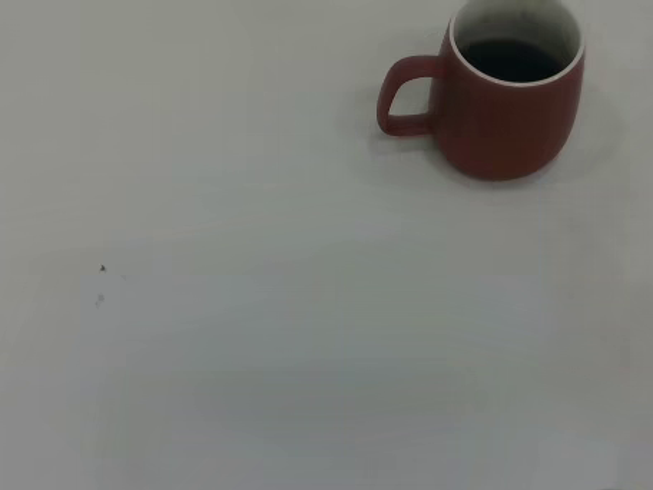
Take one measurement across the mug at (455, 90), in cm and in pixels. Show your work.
Real span ≈ 12.0 cm
Endpoints: (381, 90), (580, 90)
Span in the image = 580 - 381 = 199 px
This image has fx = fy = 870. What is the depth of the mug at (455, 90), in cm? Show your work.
Distance from the camera = focal length × real span / span in the image = 870 × 12.0 / 199 = 52.5 cm
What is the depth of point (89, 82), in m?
0.622
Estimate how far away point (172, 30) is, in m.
0.642
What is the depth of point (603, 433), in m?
0.503
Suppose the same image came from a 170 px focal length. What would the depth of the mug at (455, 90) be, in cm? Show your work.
Distance from the camera = focal length × real span / span in the image = 170 × 12.0 / 199 = 10.3 cm
